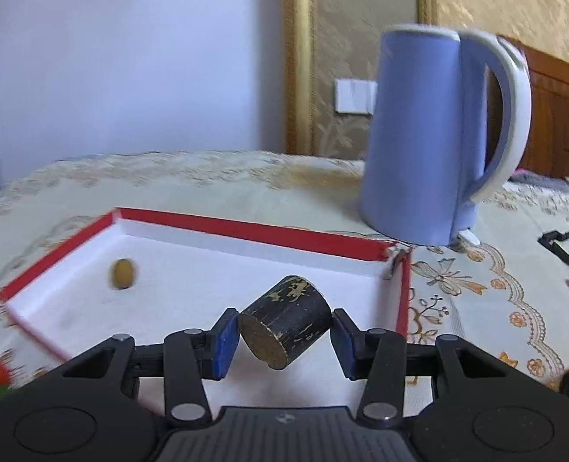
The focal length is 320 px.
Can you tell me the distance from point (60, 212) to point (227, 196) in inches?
10.88

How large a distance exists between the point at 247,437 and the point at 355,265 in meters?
0.241

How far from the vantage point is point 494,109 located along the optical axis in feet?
2.565

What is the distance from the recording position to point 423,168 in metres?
0.303

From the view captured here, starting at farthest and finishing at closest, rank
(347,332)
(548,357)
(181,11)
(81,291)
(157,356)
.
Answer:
1. (181,11)
2. (81,291)
3. (548,357)
4. (347,332)
5. (157,356)

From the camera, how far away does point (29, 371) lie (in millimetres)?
179

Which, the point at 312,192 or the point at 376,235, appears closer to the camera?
the point at 376,235

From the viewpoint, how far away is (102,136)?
924 mm

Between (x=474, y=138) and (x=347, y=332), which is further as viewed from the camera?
(x=474, y=138)

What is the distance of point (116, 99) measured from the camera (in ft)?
2.862

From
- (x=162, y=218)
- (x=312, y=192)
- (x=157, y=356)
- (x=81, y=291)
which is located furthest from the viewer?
(x=312, y=192)

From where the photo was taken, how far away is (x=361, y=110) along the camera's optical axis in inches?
31.78

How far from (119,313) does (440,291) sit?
0.277 metres

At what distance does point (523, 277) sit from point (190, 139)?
915 mm

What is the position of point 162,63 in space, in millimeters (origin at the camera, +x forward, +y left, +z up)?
(830, 360, 499)

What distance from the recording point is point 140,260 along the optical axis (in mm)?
311

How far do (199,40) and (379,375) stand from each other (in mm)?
974

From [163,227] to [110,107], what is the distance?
2.599ft

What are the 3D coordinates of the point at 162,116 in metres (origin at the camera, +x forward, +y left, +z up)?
(0.905, 0.368, 0.349)

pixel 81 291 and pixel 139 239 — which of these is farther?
pixel 139 239

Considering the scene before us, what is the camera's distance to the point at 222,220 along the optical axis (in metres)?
0.313

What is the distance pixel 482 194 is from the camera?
279 mm

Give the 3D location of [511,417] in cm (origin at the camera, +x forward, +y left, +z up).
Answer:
(4.5, -4.5, -3.7)
